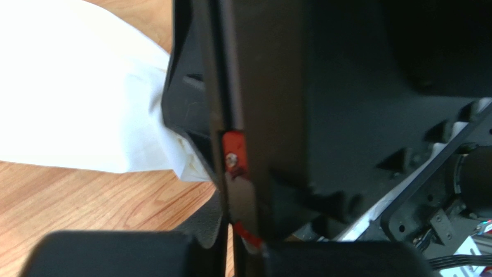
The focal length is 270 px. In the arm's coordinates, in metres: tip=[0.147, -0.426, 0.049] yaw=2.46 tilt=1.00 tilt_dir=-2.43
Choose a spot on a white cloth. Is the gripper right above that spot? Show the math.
White cloth: at (66, 68)
Going straight down, the gripper lands at: (215, 183)
Error right in the picture ~ -0.097 m
Error up in the picture ~ 0.071 m
Picture right, in the arm's axes = (cos(yaw), sin(yaw)) = (cos(2.46), sin(2.46)) = (-0.777, 0.630)
Picture up, in the arm's axes = (-sin(yaw), cos(yaw)) = (-0.630, -0.777)
Move = error right * picture right + error up * picture up = -0.097 * (-0.777, 0.630) + 0.071 * (-0.630, -0.777) = (0.031, -0.116) m
Goal = tip + move = (0.147, -0.426) + (0.031, -0.116) = (0.178, -0.542) m
Length of the move = sqrt(0.031**2 + (-0.116)**2) = 0.120 m
Lined up (within 0.02 m)? 0.120 >= 0.02, so no
